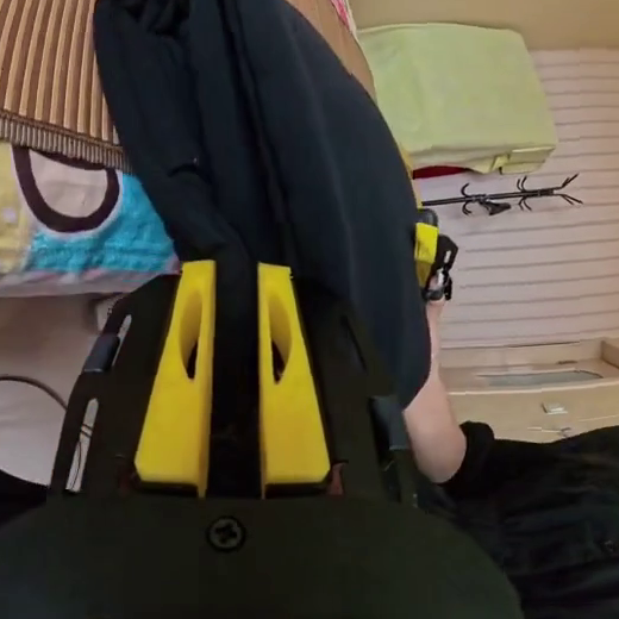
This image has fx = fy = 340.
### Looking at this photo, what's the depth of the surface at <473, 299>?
92.7in

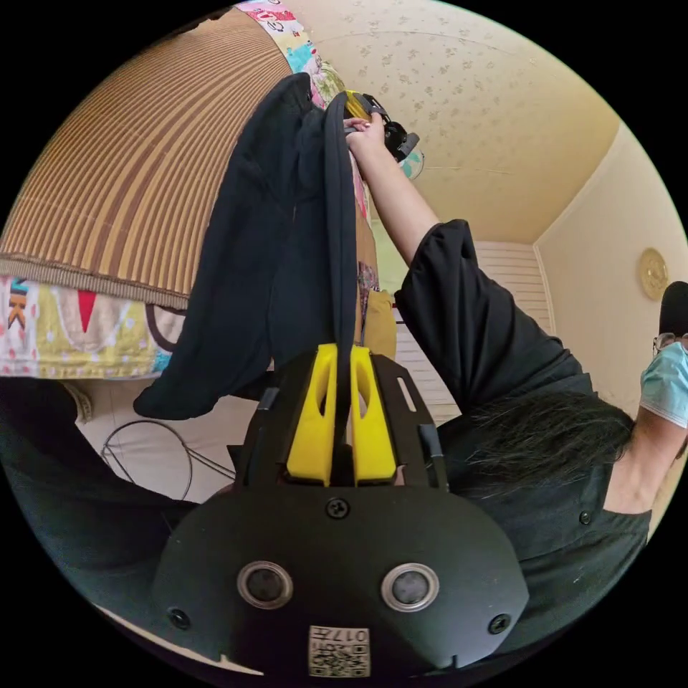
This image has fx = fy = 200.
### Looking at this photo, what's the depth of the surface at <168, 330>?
5.8in

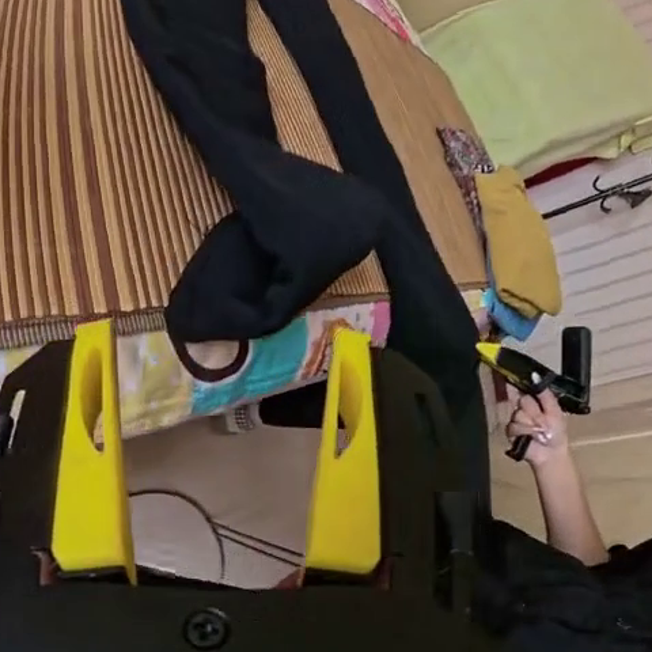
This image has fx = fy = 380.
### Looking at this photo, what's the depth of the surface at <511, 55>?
63.9in

